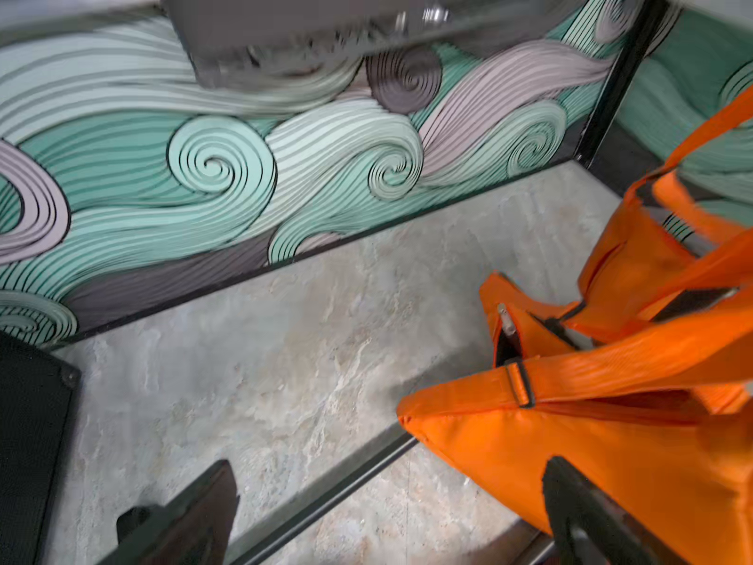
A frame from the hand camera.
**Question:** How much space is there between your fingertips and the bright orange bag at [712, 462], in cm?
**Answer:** 16.0 cm

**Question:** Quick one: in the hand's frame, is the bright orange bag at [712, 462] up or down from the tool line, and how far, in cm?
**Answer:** down: 4.5 cm

